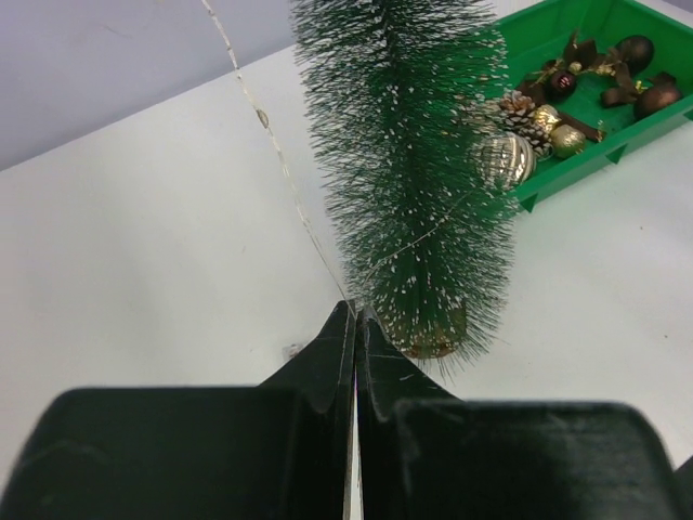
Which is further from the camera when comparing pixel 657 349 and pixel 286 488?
pixel 657 349

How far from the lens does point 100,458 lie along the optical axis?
31 millimetres

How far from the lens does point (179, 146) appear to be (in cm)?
56.4

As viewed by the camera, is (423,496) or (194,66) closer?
(423,496)

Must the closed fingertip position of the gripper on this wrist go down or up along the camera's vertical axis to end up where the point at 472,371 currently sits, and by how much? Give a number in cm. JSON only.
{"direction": "down", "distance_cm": 7.8}

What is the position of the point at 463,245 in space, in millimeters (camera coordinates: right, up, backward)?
(65, 9, -247)

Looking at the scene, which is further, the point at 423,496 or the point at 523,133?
the point at 523,133

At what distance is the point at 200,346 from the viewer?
0.406 m

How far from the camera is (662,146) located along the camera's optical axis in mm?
487

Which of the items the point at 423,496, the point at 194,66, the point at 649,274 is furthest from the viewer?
the point at 194,66

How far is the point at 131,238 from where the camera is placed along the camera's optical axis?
19.14 inches

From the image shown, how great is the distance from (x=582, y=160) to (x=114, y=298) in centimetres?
49.9

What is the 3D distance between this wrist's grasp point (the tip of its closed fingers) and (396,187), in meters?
0.100

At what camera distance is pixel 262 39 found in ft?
2.134

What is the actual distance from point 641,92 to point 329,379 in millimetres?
577

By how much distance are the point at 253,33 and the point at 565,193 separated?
50.1cm

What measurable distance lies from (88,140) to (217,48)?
227 millimetres

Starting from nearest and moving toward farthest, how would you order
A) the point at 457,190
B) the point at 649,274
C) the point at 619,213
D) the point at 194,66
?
the point at 457,190 < the point at 649,274 < the point at 619,213 < the point at 194,66

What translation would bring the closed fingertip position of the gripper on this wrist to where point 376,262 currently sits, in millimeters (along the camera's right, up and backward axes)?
(14, 18, -107)

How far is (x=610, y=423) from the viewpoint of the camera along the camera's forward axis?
32 mm

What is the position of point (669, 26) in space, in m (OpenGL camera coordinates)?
(0.390, 0.287, -0.514)

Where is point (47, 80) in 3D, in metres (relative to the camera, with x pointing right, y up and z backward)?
(-0.391, 0.231, -0.537)

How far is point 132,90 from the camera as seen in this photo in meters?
0.600

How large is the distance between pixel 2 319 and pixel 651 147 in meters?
0.746

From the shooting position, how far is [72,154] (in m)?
0.575

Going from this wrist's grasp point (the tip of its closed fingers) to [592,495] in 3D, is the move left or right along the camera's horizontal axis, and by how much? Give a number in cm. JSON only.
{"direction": "right", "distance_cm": 1.6}

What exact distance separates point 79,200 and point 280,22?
39.2 cm
